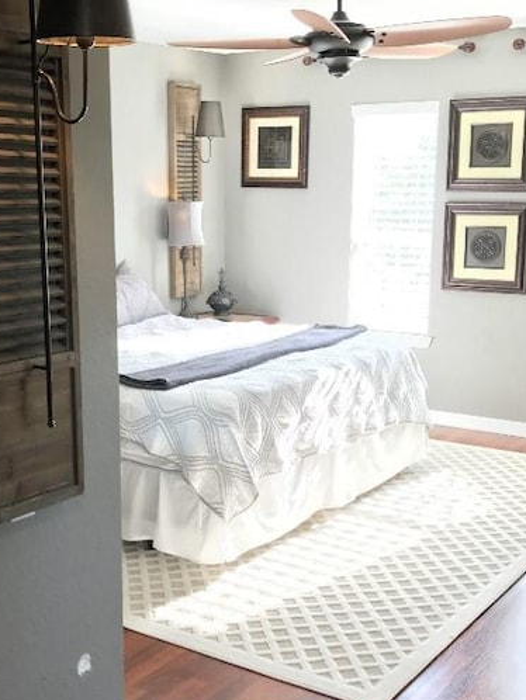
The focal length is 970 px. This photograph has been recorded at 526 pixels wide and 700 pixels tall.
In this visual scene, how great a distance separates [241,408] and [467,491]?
1706 mm

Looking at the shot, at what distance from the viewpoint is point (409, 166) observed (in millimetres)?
6604

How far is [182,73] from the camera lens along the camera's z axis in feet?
22.2

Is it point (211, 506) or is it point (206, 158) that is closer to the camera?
point (211, 506)

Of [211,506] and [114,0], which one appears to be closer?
[114,0]

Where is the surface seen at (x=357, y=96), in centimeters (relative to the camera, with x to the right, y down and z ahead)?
(63, -171, 668)

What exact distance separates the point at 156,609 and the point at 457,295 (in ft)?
11.5

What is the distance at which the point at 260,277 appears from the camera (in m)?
7.29

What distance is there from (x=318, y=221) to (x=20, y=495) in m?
4.86

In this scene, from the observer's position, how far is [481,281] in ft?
20.9

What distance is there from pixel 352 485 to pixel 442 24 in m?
2.28

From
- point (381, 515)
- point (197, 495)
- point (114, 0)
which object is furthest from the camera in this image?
point (381, 515)

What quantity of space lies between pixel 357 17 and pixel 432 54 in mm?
991

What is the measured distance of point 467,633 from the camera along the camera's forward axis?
3660 mm

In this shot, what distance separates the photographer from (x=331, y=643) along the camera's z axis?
3515mm

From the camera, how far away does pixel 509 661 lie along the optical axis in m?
3.46

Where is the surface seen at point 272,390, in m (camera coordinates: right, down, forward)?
(0.04, 0.18, 4.42)

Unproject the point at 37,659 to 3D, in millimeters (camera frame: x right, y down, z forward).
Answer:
(-601, 827, 2519)

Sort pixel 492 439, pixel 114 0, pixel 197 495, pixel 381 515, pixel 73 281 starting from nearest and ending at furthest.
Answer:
pixel 114 0, pixel 73 281, pixel 197 495, pixel 381 515, pixel 492 439

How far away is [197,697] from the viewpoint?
3.13 meters

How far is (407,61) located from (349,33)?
2.52m

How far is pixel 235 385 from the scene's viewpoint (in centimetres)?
436

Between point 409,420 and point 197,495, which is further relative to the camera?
point 409,420
